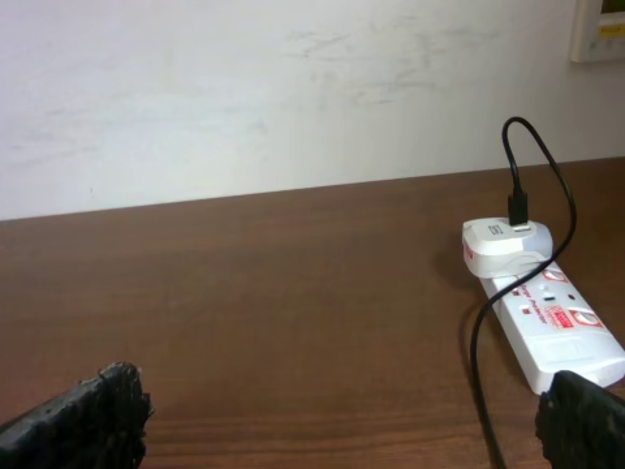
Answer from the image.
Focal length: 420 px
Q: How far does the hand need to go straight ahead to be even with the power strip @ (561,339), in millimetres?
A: 161 millimetres.
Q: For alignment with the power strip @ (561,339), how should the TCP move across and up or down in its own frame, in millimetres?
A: 145 millimetres right and 114 millimetres down.
